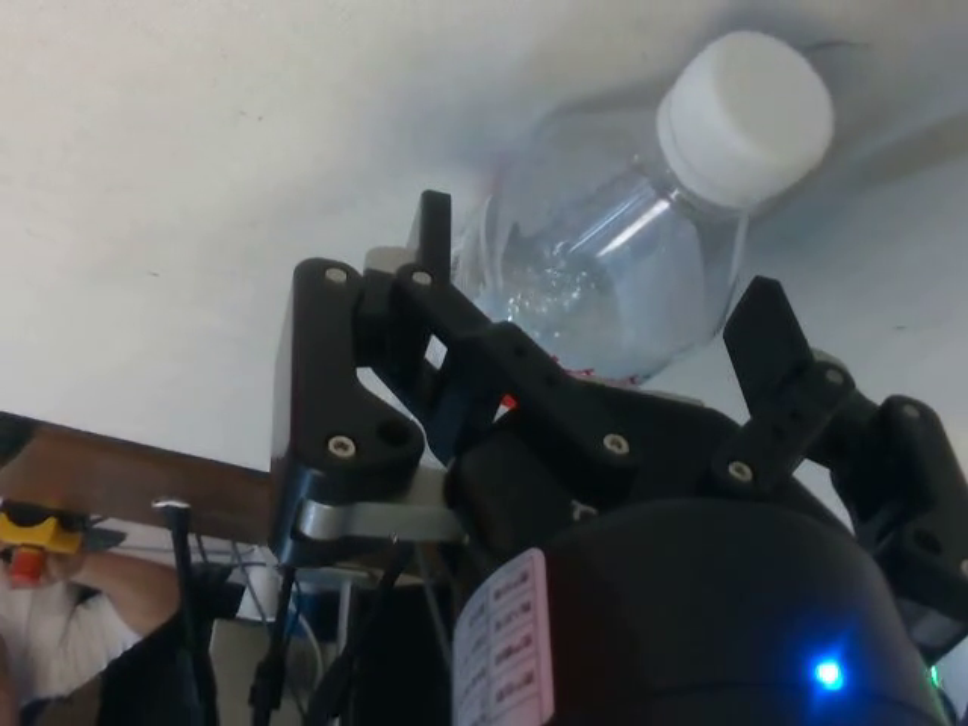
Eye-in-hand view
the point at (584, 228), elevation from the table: 0.040 m
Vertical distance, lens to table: 0.150 m
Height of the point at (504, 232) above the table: 0.035 m
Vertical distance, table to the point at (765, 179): 0.045 m
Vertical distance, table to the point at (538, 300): 0.052 m
